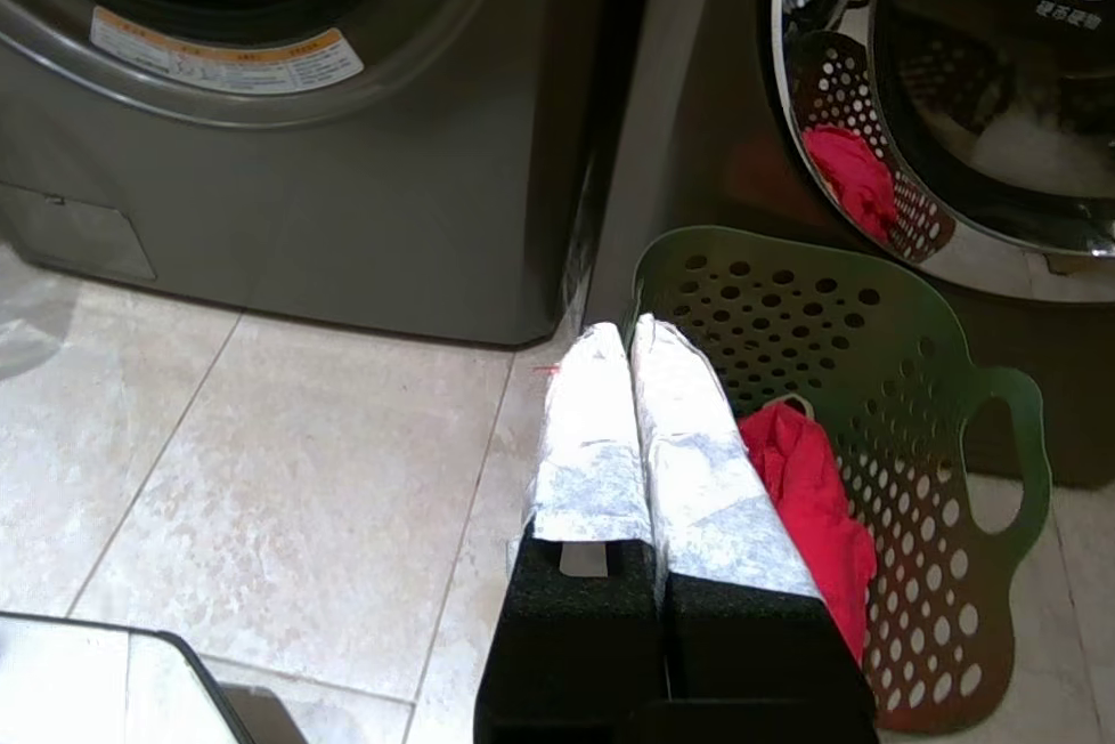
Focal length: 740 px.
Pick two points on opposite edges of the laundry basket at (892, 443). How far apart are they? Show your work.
Real size ≈ 35.1 cm
Edges: (773, 239), (1014, 652)
Size in pixels = √((1014 - 773)² + (652 - 239)²) = 478 px
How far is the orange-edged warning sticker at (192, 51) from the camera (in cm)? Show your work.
Real size ≈ 24.3 cm
Edges: (93, 43), (362, 67)
Size in pixels = √((362 - 93)² + (67 - 43)²) = 270 px
Depth = focal length × real size / size in pixels = 740 × 24.3 / 270 = 66.6 cm
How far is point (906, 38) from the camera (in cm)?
48.8
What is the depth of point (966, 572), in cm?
50.3
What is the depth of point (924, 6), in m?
0.471
